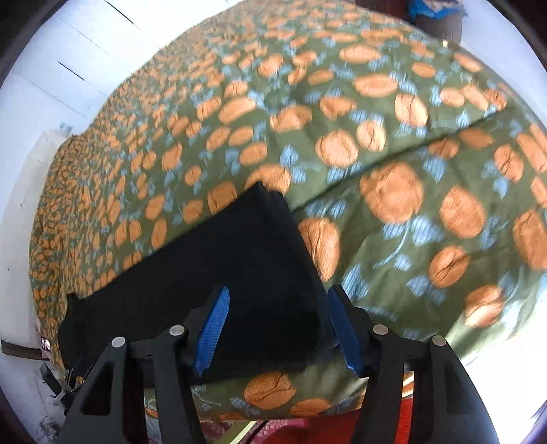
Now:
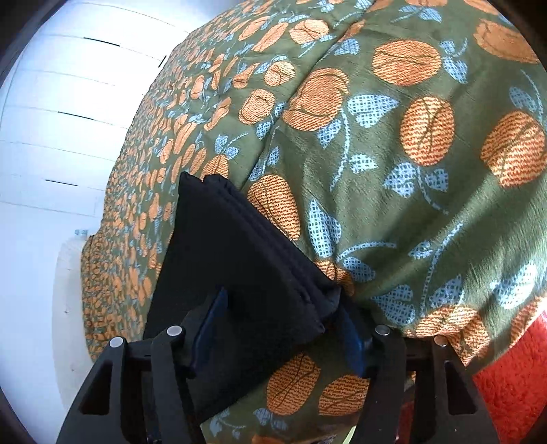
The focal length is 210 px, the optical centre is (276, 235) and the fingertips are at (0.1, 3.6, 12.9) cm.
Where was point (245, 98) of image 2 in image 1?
[329, 132]
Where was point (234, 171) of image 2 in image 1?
[293, 195]
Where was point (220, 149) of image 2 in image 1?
[287, 165]
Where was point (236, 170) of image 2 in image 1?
[296, 196]
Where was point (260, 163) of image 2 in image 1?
[322, 205]
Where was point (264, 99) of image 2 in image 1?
[347, 150]
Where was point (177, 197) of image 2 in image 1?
[214, 174]
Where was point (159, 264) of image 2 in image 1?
[162, 221]
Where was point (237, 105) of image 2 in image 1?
[318, 130]
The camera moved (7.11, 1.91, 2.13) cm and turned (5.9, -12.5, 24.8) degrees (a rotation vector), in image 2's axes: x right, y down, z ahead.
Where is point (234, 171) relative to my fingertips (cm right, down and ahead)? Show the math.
Same point in image 1: (293, 195)
Lens distortion: small
With the camera's turn undone = (293, 195) rotated by (-5.9, 12.5, -24.8) degrees = (324, 202)
Parallax in x = 324 - 234 = 90 px
Pixels from centre = 324 - 276 = 48 px
Depth = (focal length * move right - pixels from centre * move ahead) / parallax = (210 * 7.11 - 48 * 2.13) / 90 = (1493.1 - 102.24) / 90 = 1390.86 / 90 = 15.5 cm
Right of the camera: about -3.2 cm
Down from the camera: about -4.9 cm
From the fingertips = (right, down, depth) - fingertips = (-3.2, -4.9, 15.5) - (0.1, 3.6, 12.9) = (-3.3, -8.5, 2.6) cm
Between the fingers? no
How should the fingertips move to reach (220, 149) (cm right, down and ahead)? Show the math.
Same point in image 1: (287, 165)
Lens distortion: small
With the camera's turn undone = (287, 165) rotated by (-5.9, 12.5, -24.8) degrees = (306, 179)
Parallax in x = 306 - 220 = 86 px
Pixels from centre = 306 - 276 = 30 px
Depth = (focal length * move right - pixels from centre * move ahead) / parallax = (210 * 7.11 - 30 * 2.13) / 86 = (1493.1 - 63.9) / 86 = 1429.2 / 86 = 16.6 cm
Right of the camera: about -4.8 cm
Down from the camera: about -7.4 cm
From the fingertips = (right, down, depth) - fingertips = (-4.8, -7.4, 16.6) - (0.1, 3.6, 12.9) = (-4.9, -11.0, 3.7) cm
Between the fingers? no
